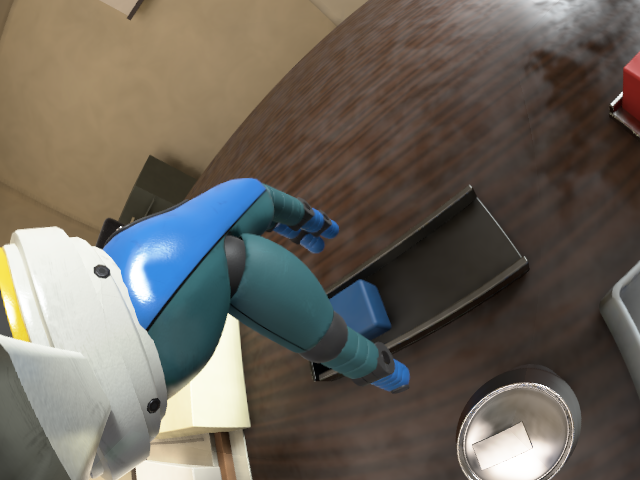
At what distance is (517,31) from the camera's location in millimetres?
246

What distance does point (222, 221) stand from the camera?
0.286 feet

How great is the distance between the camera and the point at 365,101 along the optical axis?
422 mm

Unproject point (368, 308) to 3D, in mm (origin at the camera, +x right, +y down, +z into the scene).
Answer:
(42, 59, 237)

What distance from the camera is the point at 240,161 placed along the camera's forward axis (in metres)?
0.72

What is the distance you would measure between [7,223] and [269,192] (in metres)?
3.59

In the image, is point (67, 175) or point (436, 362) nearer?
point (436, 362)

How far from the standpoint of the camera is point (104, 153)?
203.0cm

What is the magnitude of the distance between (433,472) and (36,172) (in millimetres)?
3634

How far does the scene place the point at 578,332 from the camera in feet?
0.44

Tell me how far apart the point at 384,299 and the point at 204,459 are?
38.2cm

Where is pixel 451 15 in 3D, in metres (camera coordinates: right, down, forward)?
(0.236, -0.403, 0.351)

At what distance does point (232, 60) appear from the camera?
5.958 ft

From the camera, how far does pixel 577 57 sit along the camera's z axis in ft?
0.58

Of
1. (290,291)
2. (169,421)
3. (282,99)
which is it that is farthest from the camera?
(282,99)

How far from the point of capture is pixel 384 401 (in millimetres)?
224

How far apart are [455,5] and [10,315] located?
0.64m

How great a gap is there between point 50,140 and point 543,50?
330.8 cm

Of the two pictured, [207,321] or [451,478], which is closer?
[207,321]

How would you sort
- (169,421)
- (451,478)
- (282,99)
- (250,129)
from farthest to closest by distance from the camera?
1. (250,129)
2. (282,99)
3. (169,421)
4. (451,478)

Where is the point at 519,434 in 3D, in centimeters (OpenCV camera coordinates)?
(8.0, 7.8, 7.3)

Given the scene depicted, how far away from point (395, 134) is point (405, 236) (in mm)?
166

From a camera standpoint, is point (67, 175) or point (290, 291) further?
point (67, 175)
